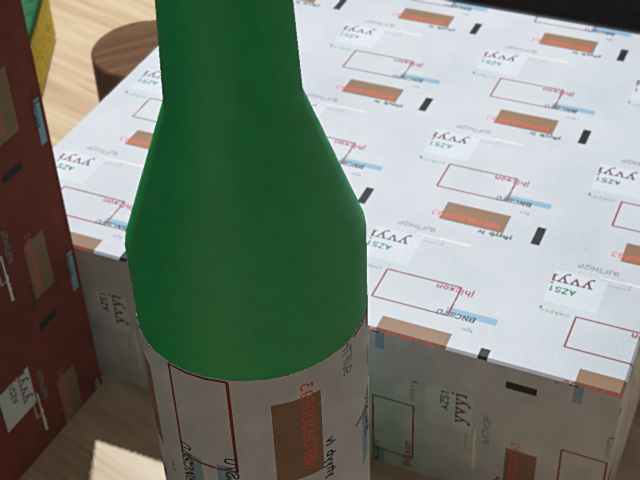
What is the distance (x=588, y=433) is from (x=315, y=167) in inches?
5.72

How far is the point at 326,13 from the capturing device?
53.5 cm

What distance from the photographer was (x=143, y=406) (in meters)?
0.443

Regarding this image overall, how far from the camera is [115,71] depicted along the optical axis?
1.842ft

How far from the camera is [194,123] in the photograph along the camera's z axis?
0.864 feet

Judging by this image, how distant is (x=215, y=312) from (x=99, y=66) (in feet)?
1.030

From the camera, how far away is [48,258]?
0.398 metres

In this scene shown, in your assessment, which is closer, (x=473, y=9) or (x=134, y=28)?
(x=473, y=9)

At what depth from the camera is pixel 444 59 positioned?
0.502 m

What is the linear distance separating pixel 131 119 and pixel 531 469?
0.675 ft

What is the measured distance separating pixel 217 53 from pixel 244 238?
4.4 cm

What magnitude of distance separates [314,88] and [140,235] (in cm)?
21.5

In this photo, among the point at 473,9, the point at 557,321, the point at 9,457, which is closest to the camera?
the point at 557,321

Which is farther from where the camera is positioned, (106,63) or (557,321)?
(106,63)

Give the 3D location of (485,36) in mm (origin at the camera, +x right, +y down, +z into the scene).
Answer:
(71, -87, 515)

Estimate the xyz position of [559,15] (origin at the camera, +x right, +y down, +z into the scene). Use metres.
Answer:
(0.177, -0.166, 0.892)

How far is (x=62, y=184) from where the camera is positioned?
0.443 metres

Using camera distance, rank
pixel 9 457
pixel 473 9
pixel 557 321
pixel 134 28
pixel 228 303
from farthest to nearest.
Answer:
pixel 134 28, pixel 473 9, pixel 9 457, pixel 557 321, pixel 228 303

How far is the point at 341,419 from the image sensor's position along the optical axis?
1.033ft

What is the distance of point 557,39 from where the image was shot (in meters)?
0.511

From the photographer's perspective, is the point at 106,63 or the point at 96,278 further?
the point at 106,63

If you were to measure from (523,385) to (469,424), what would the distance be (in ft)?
0.095

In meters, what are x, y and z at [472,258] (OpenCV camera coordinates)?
(0.051, 0.006, 0.403)
